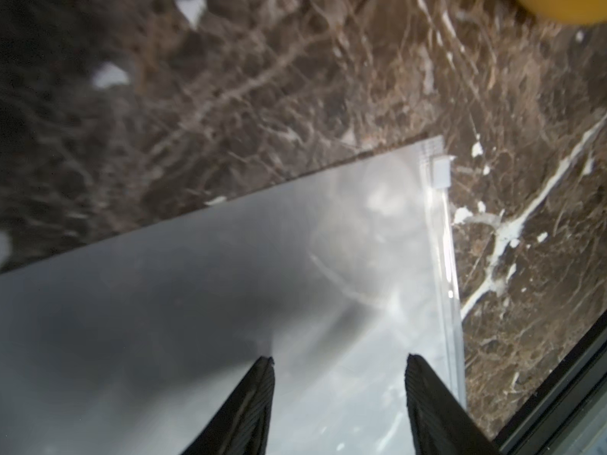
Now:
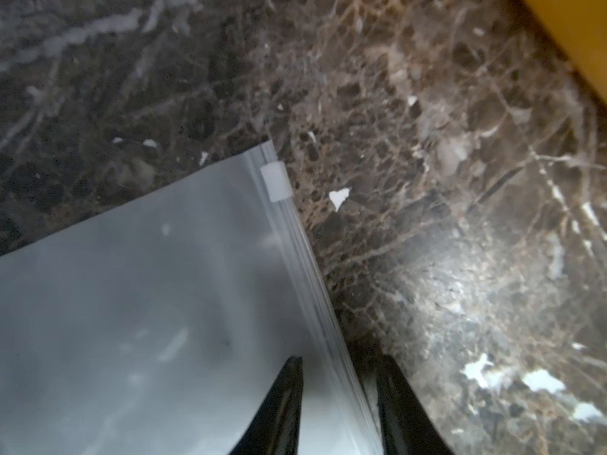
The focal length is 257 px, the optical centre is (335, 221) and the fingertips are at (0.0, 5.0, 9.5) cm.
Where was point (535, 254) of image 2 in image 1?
[410, 70]
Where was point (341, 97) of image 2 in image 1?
out of view
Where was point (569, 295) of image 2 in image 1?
[441, 110]
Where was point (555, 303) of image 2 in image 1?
[431, 119]
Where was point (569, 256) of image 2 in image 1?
[437, 70]
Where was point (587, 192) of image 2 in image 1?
[444, 1]
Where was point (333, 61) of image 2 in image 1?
out of view
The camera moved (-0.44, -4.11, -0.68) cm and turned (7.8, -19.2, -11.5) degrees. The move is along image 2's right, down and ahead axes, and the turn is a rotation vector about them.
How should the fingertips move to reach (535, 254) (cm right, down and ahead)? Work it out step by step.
Match in image 1: (410, 70)
Lens distortion: small
With the camera's turn undone = (410, 70) rotated by (-7.8, 19.2, 11.5) degrees = (539, 119)
Shift in y = 119 - 254 = -135 px
Pixels from centre = 119 - 221 = -102 px
Depth = (focal length * move down - pixels from centre * move ahead) / shift = (257 * (-4.11) - (-102) * (-0.68)) / (-135) = (-1056.27 - 69.36) / (-135) = -1125.63 / (-135) = 8.3 cm
Right of the camera = (x - centre x) * depth / focal length = (535 - 335) * 8.3 / 257 = 6.5 cm
Down from the camera = (y - centre y) * depth / focal length = (254 - 221) * 8.3 / 257 = 1.1 cm
From the fingertips = (right, down, depth) - fingertips = (6.5, 1.1, 8.3) - (0.0, 5.0, 9.5) = (6.5, -3.9, -1.2) cm
Would the fingertips close on that exact spot? no
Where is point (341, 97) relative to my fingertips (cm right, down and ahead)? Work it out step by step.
Match in image 1: out of view, so can't triangulate
Depth ≈ 8.8 cm
Right of the camera ≈ 0.2 cm
Down from the camera ≈ -4.0 cm
From the fingertips = (right, down, depth) - fingertips = (0.2, -4.0, 8.8) - (0.0, 5.0, 9.5) = (0.2, -9.0, -0.7) cm
Would the fingertips close on that exact spot? no
